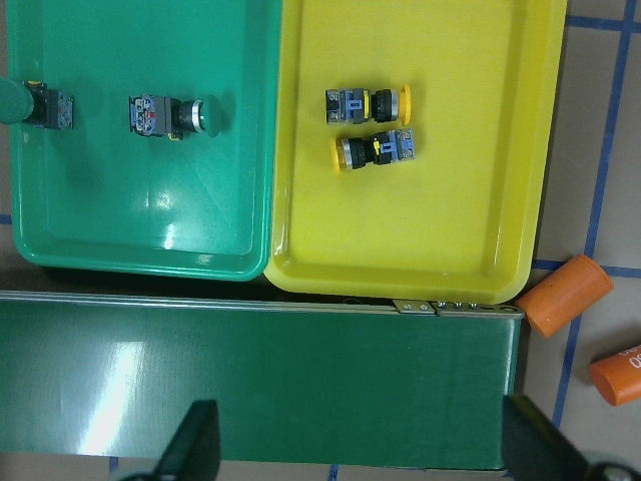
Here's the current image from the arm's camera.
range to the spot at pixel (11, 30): 421 millimetres
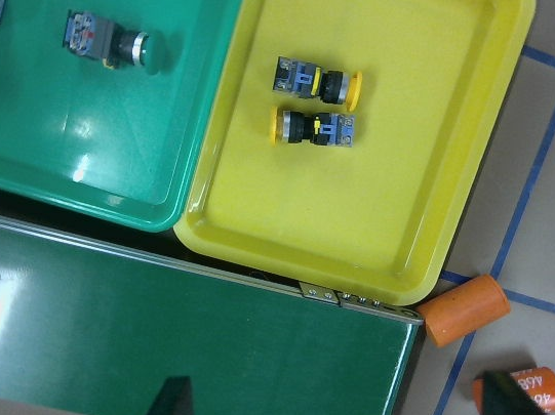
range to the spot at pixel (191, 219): 451 millimetres
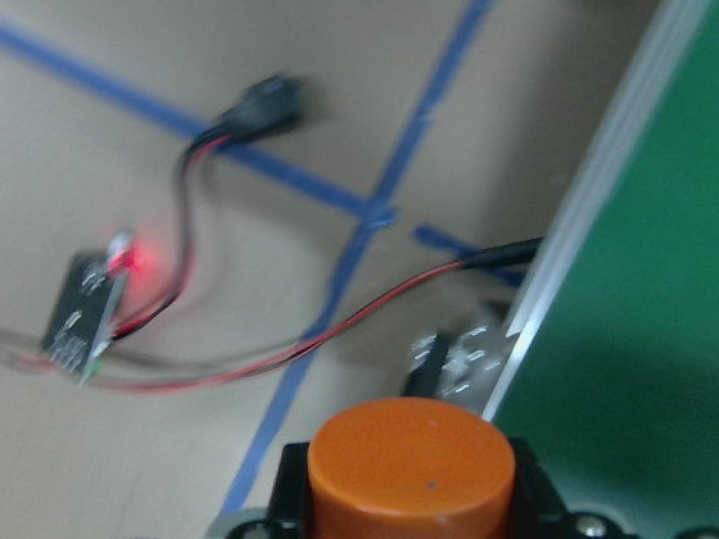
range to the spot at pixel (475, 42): 274 millimetres
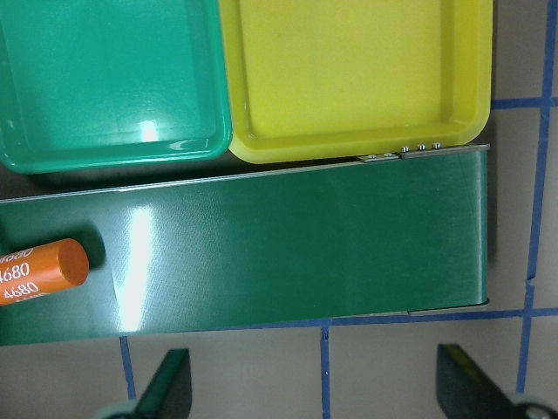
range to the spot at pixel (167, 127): 429 millimetres
